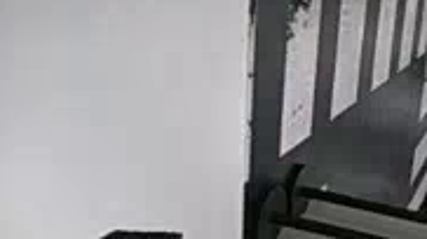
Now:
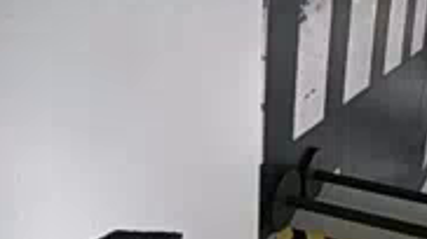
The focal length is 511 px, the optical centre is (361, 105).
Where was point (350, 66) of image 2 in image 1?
[338, 83]
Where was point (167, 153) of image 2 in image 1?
[149, 182]
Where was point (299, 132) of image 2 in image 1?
[285, 149]
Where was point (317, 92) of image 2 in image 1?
[305, 109]
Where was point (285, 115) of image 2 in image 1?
[271, 133]
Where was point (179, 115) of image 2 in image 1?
[162, 145]
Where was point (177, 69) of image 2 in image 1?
[160, 99]
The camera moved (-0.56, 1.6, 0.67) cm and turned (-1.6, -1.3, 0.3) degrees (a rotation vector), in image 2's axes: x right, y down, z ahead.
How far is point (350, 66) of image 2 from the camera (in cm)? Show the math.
Same point in image 1: (338, 83)
Lens distortion: small
With the camera's turn undone = (338, 83) rotated by (1.6, 1.3, -0.3) degrees = (349, 69)
Parallax in y = 69 - 66 = 3 px, too small to triangulate
Estimated depth ≈ 333.8 cm
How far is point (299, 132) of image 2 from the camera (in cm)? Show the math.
Same point in image 1: (285, 149)
Lens distortion: small
With the camera's turn undone = (285, 149) rotated by (1.6, 1.3, -0.3) degrees = (297, 135)
Parallax in y = 135 - 132 = 3 px, too small to triangulate
Estimated depth ≈ 274.4 cm
